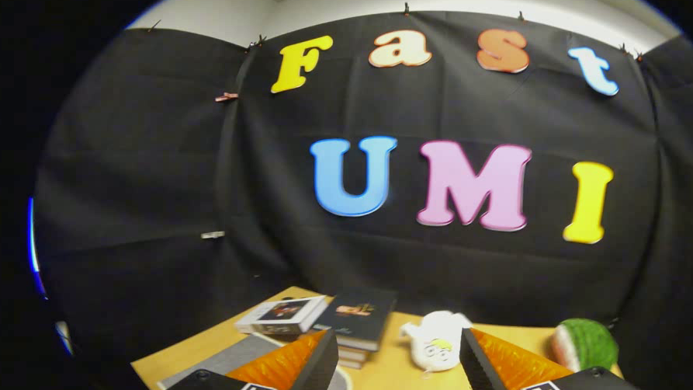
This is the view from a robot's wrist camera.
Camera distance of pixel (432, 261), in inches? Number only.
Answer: 31.1
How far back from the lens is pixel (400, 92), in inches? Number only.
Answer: 32.5
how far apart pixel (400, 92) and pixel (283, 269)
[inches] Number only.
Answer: 36.3
